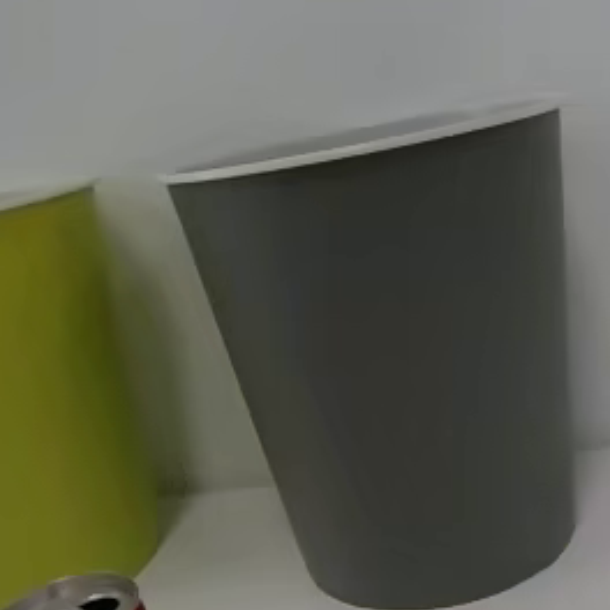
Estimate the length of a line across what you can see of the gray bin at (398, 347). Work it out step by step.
Actual size ≈ 16.2 cm
Edges: (248, 402), (565, 333)
Size in pixels = √((565 − 248)² + (402 − 333)²) = 324 px
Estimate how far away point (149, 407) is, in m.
0.638
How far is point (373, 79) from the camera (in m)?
0.543
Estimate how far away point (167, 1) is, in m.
0.540
